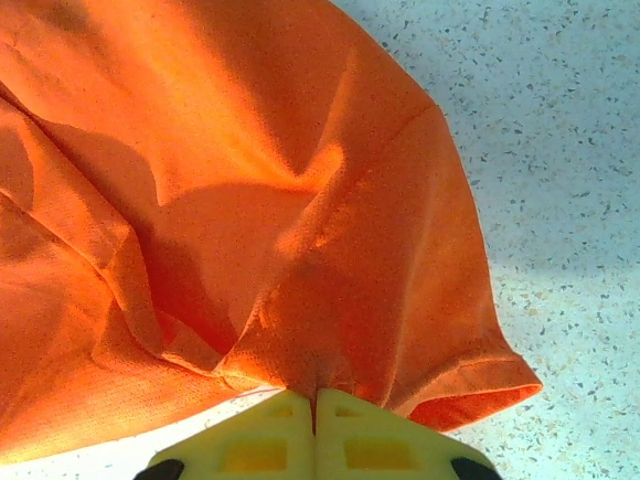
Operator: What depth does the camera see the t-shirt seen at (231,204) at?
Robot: 0.201 metres or so.
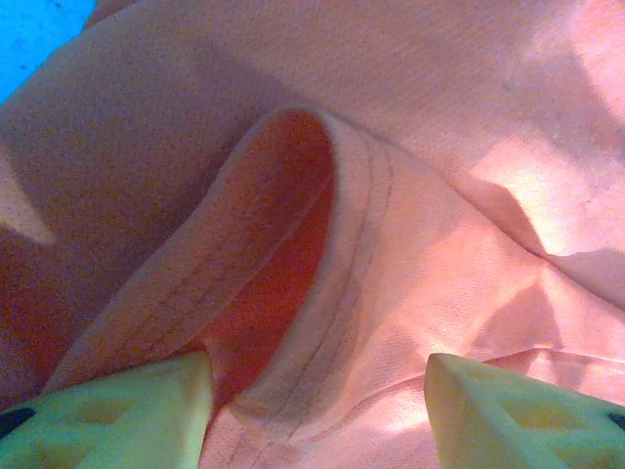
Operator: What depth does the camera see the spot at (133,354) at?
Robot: 0.078 metres or so.
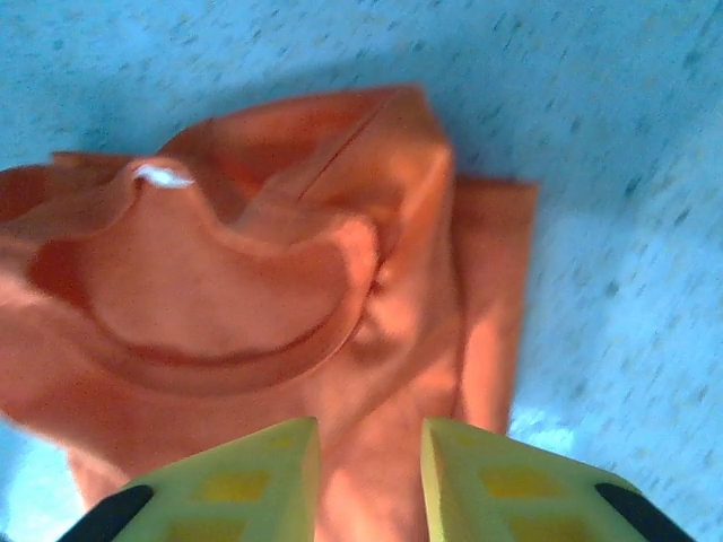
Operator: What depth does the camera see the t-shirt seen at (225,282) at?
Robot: 0.172 metres or so.
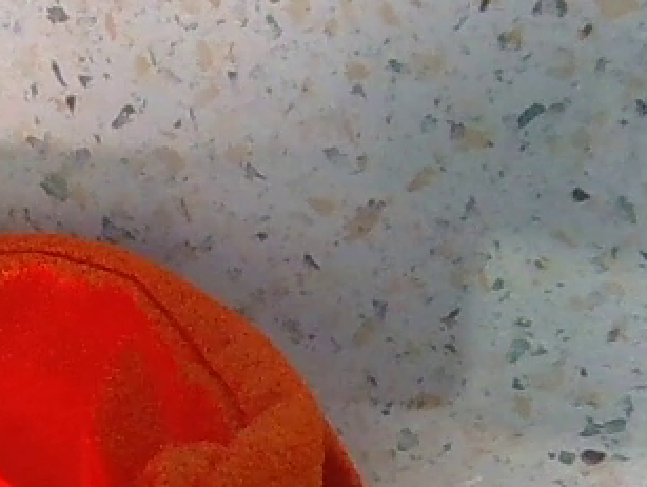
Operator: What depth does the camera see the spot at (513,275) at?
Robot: 0.108 metres or so.
